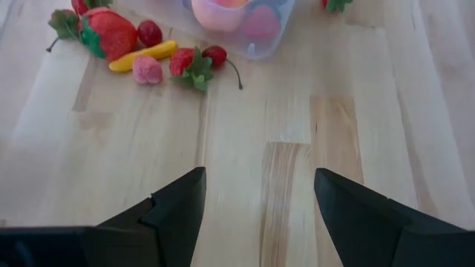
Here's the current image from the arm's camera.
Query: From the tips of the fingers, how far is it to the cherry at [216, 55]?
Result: Close to 15.1 cm.
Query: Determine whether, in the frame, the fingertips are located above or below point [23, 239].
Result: In the frame, the fingertips are above point [23, 239].
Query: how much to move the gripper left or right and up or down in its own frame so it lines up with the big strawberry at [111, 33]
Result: It's 12.3 cm to the left and 6.8 cm up in the gripper's frame.
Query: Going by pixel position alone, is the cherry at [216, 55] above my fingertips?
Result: Yes.
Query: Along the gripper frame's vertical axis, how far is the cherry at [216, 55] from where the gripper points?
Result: The up/down move of the end effector in its own frame that lines it up with the cherry at [216, 55] is 4.9 cm up.
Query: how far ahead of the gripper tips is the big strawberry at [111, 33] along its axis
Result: Estimated 13.0 cm.
